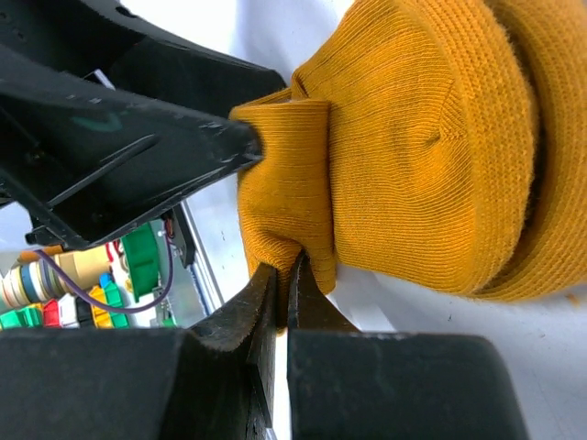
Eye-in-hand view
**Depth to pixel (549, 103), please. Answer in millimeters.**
66

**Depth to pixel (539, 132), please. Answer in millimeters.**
69

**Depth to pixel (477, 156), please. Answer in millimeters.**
75

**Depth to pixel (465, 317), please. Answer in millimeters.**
103

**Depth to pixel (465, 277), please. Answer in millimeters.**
88

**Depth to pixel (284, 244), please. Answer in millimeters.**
135

